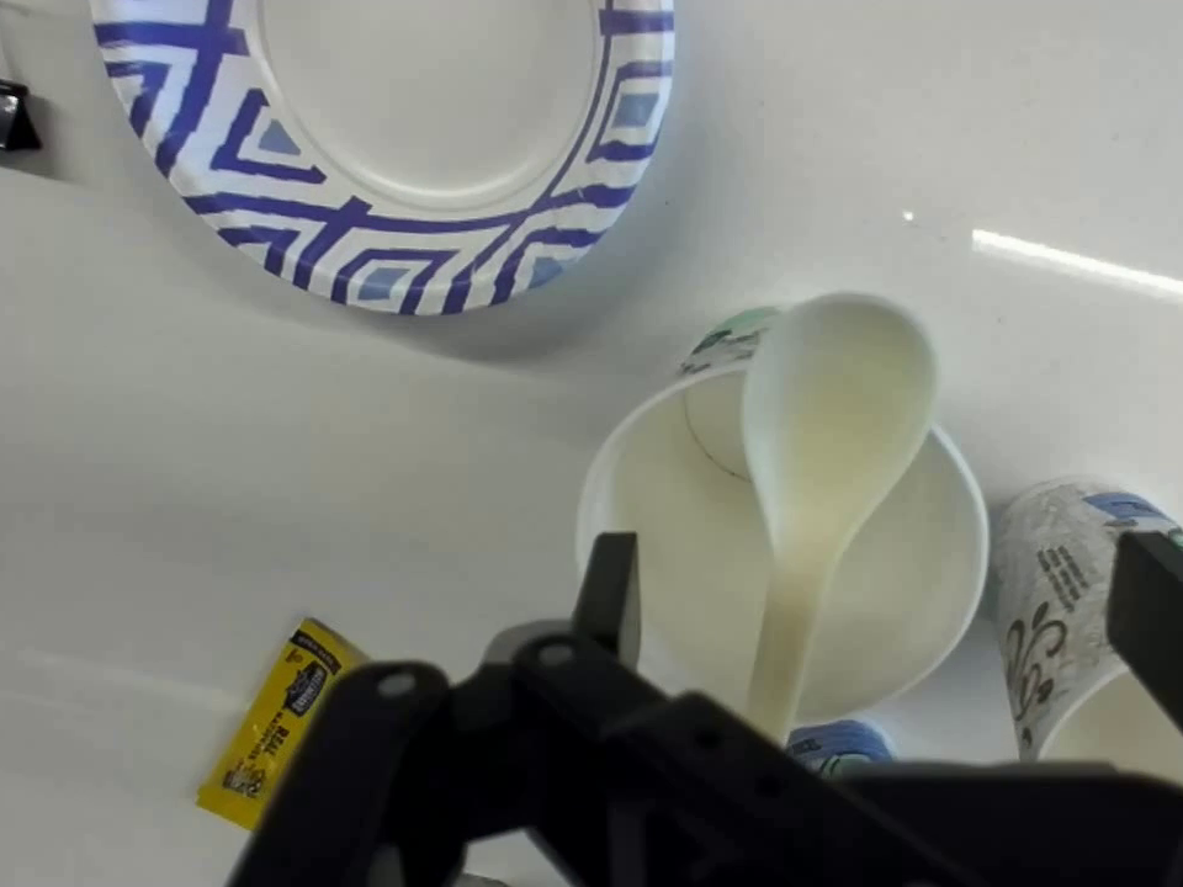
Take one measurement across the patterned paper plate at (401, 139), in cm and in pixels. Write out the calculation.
Physical span ≈ 13.2 cm
Edge pixels: (153, 157), (648, 157)
Span in the image = 648 − 153 = 495 px
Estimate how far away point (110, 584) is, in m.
0.34
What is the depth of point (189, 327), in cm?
30.0
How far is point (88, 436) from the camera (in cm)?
31.8
